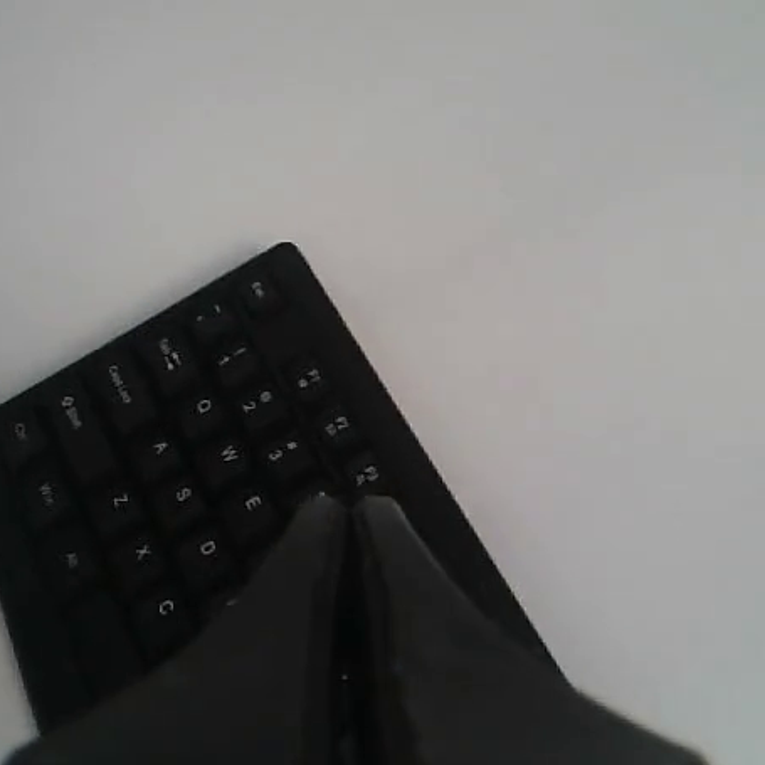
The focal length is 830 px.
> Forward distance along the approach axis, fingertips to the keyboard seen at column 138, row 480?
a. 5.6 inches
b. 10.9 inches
a.
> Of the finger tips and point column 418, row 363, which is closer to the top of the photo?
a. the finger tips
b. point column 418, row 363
b.
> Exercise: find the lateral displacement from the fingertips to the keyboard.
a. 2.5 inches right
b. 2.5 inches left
b.
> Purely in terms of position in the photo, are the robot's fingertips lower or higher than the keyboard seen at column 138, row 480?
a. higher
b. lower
b.
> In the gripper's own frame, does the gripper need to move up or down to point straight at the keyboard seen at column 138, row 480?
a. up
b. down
b.
